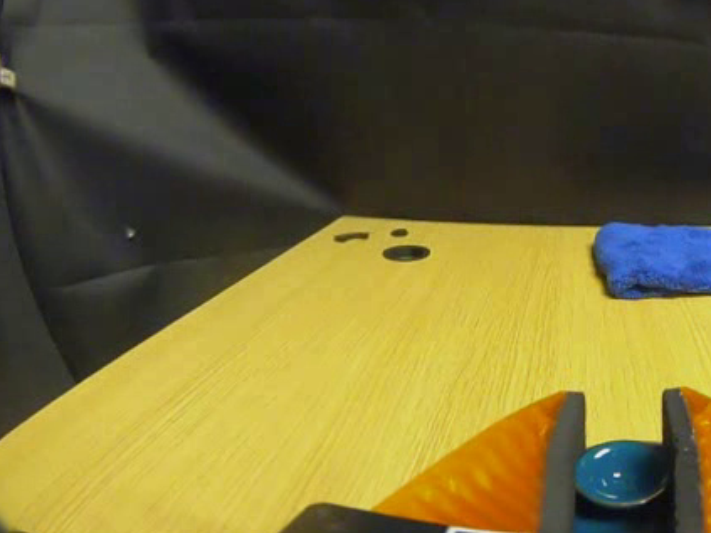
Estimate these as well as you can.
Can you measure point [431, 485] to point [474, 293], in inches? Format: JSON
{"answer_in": 16.8}

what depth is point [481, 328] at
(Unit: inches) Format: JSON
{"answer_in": 17.6}

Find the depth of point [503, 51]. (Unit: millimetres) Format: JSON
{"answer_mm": 551}

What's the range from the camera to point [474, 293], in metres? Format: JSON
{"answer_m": 0.517}

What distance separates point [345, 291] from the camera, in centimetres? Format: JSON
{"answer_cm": 54.7}

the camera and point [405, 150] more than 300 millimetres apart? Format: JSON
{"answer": true}

